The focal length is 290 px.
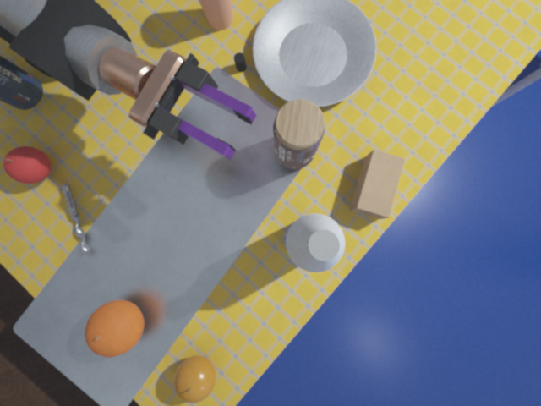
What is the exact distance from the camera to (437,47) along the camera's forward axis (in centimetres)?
52.3

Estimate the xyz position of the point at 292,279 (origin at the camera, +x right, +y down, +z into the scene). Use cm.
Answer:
(3.6, 12.9, 49.0)

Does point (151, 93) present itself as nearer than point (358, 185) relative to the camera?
Yes

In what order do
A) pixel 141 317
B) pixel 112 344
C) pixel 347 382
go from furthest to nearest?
1. pixel 347 382
2. pixel 141 317
3. pixel 112 344

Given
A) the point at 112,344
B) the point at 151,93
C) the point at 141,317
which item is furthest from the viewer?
the point at 141,317

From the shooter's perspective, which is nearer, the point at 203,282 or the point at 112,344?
the point at 112,344

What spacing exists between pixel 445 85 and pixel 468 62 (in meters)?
0.061

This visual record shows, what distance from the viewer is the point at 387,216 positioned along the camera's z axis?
450mm

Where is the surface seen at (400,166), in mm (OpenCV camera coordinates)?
(204, -58, 457)

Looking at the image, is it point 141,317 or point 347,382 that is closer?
point 141,317

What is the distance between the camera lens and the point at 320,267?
0.327 m

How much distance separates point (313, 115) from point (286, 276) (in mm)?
264

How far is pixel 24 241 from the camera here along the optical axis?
511 millimetres

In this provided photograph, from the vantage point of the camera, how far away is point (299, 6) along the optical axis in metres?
0.522

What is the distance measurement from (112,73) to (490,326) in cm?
149.5

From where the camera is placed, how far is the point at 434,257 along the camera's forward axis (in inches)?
47.14

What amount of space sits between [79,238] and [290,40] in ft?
1.677

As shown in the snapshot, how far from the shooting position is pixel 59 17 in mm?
321

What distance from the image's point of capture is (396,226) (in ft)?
3.986

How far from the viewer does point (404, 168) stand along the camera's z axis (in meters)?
0.503

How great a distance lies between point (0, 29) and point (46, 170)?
0.687 feet

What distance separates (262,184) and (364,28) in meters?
0.328

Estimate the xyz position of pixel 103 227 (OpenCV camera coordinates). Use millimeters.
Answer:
(-292, 42, 508)
